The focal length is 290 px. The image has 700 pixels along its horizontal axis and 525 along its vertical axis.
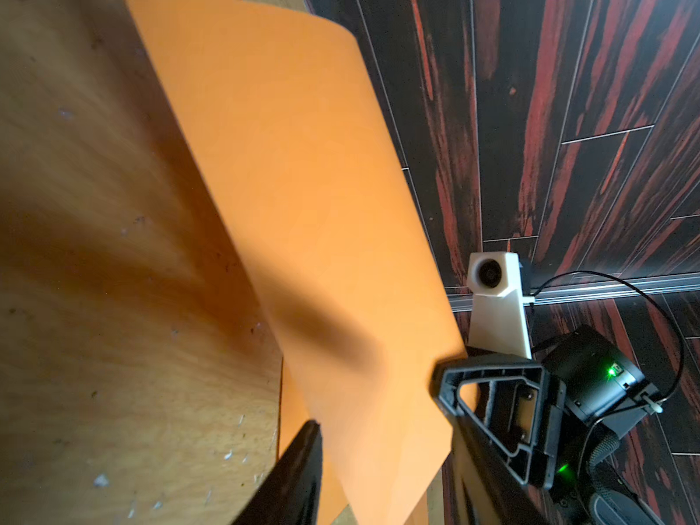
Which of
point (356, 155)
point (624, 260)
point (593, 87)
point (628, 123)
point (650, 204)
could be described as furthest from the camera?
point (624, 260)

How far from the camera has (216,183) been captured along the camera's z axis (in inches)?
3.69

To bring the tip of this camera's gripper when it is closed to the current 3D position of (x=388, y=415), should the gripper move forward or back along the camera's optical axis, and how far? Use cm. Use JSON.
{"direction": "forward", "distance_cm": 3.0}

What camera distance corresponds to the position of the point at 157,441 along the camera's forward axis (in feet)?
0.375

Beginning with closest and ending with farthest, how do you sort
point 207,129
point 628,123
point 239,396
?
point 207,129
point 239,396
point 628,123

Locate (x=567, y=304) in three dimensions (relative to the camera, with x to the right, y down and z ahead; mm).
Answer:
(599, 107, 744)

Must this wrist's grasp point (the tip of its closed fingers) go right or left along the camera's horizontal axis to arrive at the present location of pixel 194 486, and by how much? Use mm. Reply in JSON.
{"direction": "left", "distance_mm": 72}

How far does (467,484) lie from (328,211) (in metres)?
0.091

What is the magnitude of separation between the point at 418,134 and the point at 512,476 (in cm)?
41.4

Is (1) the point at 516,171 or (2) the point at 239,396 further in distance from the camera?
(1) the point at 516,171

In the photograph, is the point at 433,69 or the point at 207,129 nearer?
the point at 207,129

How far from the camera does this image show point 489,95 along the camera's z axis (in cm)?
35.0

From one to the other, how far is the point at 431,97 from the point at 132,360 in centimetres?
38.5

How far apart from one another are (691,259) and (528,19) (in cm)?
71.3

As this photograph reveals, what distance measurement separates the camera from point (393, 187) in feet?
0.427

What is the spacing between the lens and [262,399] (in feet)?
0.539

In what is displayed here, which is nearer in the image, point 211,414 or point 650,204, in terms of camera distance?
point 211,414

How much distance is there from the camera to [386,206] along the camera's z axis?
4.99 inches

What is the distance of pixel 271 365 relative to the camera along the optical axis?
0.174 m

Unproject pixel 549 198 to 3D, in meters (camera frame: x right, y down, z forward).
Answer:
(0.350, -0.105, 0.480)

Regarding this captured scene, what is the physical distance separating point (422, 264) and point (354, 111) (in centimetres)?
6.9

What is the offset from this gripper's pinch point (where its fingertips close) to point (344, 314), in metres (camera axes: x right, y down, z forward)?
(-0.013, -0.033, 0.020)

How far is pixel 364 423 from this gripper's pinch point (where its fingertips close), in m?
0.025

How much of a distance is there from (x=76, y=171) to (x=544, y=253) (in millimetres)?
741

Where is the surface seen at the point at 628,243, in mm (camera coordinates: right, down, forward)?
(596, -38, 564)

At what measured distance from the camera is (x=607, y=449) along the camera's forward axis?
200mm

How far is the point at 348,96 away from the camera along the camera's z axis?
12.0 cm
